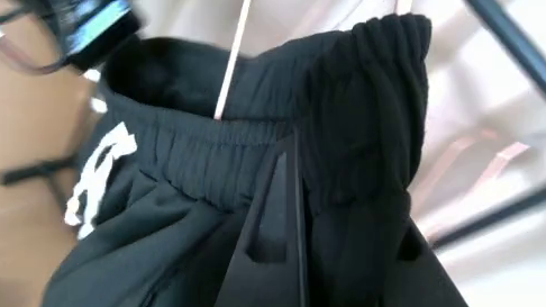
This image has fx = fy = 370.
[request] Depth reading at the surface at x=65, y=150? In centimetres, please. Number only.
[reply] 132.7
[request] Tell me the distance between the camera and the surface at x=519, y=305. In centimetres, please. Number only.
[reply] 65.9
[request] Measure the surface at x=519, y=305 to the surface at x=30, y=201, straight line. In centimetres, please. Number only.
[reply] 135.1
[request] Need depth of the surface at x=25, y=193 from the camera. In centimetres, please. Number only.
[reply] 118.1
